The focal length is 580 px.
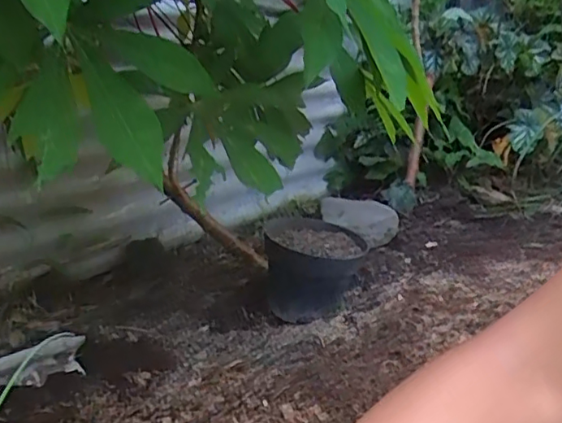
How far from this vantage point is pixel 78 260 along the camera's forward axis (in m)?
1.21

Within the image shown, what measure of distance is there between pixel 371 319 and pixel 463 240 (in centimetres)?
64.0

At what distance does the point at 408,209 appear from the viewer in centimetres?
172.9

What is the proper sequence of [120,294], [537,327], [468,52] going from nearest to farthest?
[537,327] → [120,294] → [468,52]

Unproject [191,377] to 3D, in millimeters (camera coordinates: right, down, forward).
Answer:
(-134, 247, 869)

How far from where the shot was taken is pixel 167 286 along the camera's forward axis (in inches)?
45.13

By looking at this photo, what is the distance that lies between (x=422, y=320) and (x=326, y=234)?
0.840 feet

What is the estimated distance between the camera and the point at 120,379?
0.86m

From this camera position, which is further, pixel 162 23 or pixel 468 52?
pixel 468 52

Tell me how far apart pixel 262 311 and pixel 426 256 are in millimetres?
522

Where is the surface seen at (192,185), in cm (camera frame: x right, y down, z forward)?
(-18.8, -5.6, 123.2)

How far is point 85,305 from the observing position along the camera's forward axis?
111.8 cm

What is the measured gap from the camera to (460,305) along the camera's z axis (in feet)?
3.65

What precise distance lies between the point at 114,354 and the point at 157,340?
82 mm

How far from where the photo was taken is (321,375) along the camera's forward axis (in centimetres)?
84.0

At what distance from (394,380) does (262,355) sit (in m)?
0.21

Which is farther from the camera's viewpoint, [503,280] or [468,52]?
[468,52]

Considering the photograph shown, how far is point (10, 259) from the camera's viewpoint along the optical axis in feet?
3.79

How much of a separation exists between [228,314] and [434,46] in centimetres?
135.8

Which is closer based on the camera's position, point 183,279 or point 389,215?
point 183,279

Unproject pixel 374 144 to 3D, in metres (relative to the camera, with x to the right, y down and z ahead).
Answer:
(0.311, -0.222, 1.936)

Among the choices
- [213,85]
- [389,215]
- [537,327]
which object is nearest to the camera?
[537,327]

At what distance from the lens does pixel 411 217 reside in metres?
1.69
